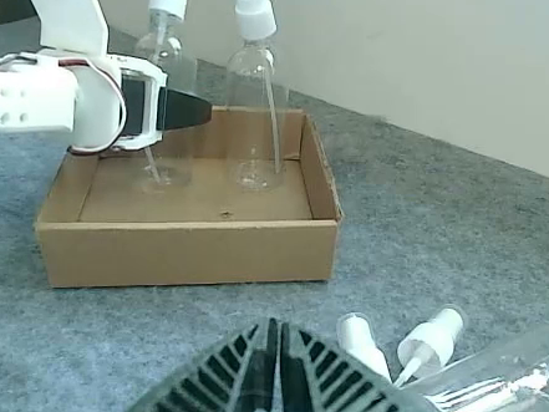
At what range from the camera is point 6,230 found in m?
0.35

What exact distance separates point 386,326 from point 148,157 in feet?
0.71

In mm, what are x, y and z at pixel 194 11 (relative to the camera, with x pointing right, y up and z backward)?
(-83, 205, -611)

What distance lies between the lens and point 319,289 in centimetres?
31.8

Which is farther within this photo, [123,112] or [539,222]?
[539,222]

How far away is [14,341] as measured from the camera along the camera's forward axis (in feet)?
0.92

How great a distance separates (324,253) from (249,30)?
143 millimetres

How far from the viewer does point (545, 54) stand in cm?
40.8

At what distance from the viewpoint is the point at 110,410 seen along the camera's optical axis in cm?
24.8

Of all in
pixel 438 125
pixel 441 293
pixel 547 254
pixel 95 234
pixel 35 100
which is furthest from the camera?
pixel 438 125

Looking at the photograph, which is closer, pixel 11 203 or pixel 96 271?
pixel 96 271

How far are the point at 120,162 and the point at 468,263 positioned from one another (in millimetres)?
259

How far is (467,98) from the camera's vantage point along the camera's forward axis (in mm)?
460

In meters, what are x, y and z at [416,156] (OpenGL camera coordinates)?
(0.118, 0.042, -0.461)

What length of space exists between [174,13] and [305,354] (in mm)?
289

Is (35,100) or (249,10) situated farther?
(249,10)

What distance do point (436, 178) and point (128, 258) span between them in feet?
0.81

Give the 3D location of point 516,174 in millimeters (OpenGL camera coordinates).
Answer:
(195, 25, -440)

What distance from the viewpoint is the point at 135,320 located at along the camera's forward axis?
0.29 meters

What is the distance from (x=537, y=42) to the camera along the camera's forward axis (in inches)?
16.11

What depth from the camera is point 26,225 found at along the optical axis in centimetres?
36.1

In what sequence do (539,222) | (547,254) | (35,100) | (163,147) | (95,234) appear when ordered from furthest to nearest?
(163,147) > (539,222) > (547,254) > (95,234) > (35,100)

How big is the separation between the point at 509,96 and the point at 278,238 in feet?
0.83
